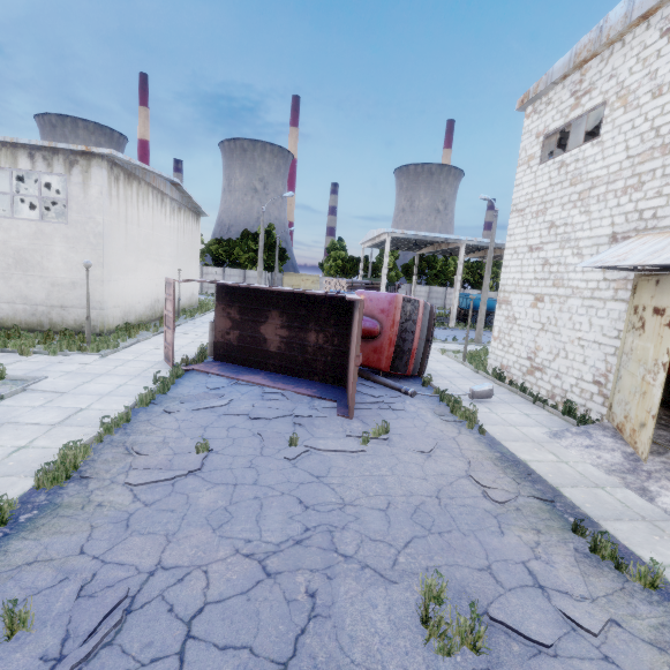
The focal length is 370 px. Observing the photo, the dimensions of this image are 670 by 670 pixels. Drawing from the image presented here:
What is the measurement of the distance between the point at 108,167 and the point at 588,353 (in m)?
20.1

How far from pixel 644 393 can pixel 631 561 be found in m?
4.58

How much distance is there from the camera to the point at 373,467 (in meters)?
7.22

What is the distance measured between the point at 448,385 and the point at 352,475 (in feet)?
26.1

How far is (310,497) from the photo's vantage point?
19.9ft

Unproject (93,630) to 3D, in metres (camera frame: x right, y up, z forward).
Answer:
(-2.34, -2.86, 3.61)

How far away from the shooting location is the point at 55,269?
16.5 meters

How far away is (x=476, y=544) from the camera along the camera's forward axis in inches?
207

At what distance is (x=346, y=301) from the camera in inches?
458

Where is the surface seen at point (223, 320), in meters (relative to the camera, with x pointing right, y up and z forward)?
(-4.14, 0.56, 13.75)

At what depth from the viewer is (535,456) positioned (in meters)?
8.32

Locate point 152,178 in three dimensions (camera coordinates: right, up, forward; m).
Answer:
(-10.48, 9.04, 21.42)

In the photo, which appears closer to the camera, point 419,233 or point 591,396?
point 591,396

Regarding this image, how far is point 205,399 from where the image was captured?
10207mm

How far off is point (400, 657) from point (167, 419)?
22.9 feet

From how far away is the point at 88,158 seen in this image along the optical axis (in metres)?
15.9

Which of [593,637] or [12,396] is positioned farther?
[12,396]

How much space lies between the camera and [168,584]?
4.22m

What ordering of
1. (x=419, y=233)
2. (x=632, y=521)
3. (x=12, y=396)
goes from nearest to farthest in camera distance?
(x=632, y=521)
(x=12, y=396)
(x=419, y=233)

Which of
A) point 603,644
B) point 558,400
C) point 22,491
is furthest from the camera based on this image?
point 558,400

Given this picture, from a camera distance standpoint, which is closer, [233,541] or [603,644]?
[603,644]

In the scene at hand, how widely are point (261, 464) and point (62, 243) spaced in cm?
1549

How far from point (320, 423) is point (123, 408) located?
4.63 m
